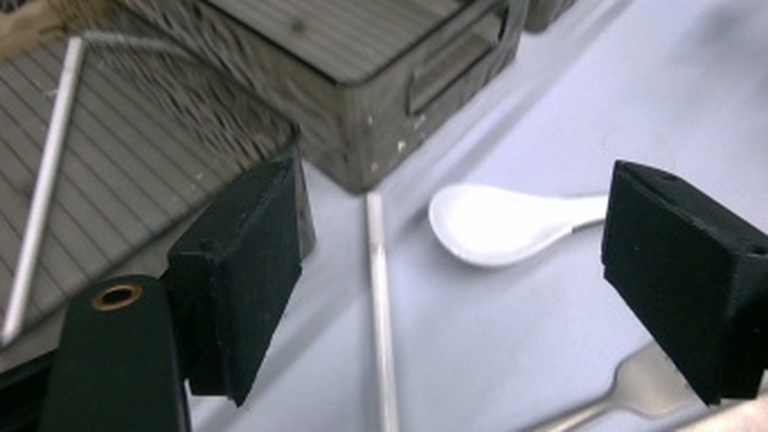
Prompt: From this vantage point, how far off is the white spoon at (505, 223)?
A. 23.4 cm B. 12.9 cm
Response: A

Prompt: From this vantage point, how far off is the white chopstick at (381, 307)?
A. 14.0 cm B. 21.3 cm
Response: B

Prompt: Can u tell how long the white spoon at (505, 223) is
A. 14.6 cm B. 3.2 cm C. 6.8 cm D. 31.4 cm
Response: C

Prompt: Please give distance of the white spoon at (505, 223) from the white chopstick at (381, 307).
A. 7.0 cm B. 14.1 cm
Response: A

